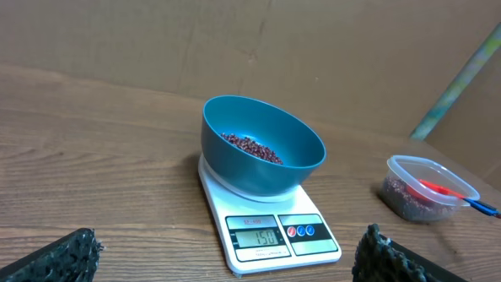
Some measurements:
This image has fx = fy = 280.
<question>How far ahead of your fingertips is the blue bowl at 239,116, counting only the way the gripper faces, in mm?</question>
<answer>337 millimeters</answer>
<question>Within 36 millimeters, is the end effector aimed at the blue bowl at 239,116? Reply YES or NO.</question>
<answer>NO</answer>
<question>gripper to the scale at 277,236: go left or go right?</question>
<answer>right</answer>
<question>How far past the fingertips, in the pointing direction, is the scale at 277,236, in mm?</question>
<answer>169 millimeters</answer>
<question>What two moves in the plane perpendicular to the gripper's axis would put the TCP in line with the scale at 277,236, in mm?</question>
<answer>52 millimeters to the right, 159 millimeters down</answer>
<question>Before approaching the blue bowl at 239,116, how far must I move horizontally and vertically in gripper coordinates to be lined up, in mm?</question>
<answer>12 millimeters to the right, 72 millimeters down</answer>
